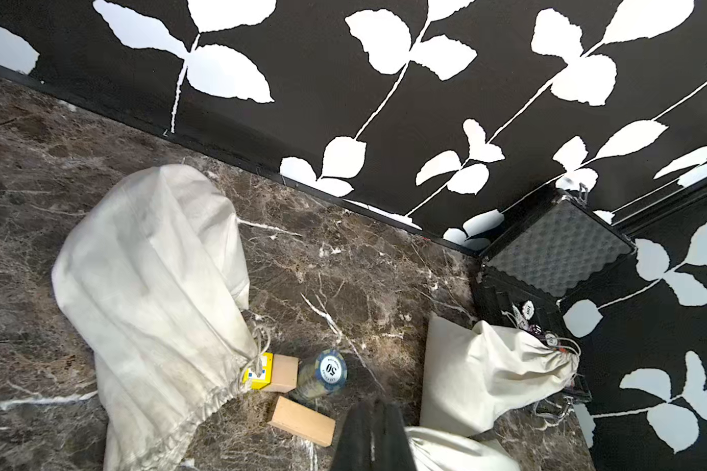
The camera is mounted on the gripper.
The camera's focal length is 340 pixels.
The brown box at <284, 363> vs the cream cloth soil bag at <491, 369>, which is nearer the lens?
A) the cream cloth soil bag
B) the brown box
B
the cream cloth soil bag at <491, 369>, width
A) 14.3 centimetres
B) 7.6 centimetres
A
